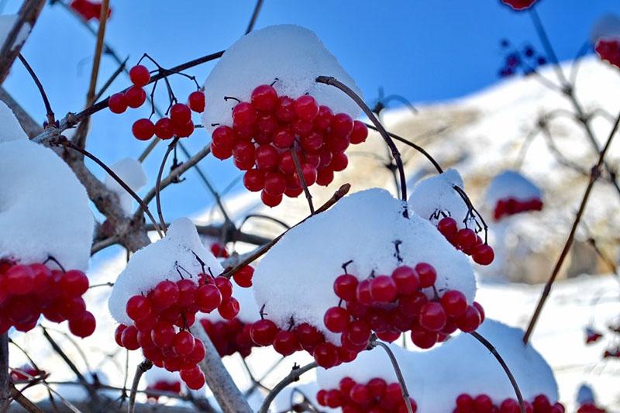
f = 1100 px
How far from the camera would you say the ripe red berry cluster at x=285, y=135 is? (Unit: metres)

Looks like 0.373m.

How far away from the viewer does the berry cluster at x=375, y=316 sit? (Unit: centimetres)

The berry cluster at x=375, y=316 sits about 33.8cm away.

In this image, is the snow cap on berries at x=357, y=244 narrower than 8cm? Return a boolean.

True

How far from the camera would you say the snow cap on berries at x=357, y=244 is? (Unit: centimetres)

About 34.0cm.

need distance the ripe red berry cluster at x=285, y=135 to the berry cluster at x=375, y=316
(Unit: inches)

~2.9in

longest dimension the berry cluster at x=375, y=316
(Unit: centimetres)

About 6.9cm, I think.

